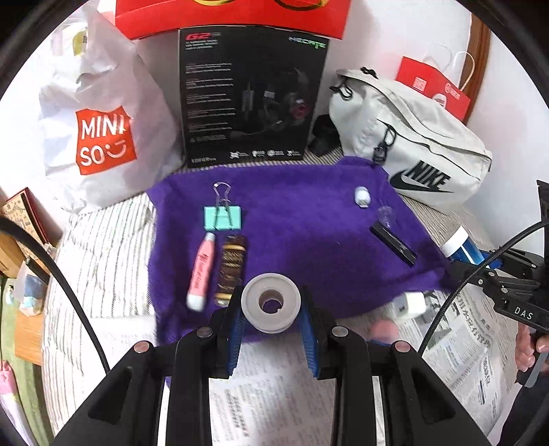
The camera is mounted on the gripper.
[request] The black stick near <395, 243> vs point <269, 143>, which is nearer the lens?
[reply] The black stick near <395, 243>
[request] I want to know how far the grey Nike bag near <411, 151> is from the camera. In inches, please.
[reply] Approximately 10.6 inches
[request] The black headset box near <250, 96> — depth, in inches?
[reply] Approximately 9.9 inches
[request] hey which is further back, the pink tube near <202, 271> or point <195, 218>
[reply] Point <195, 218>
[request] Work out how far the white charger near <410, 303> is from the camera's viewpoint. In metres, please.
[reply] Approximately 0.179 metres
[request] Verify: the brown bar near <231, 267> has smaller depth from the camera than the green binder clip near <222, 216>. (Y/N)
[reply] Y
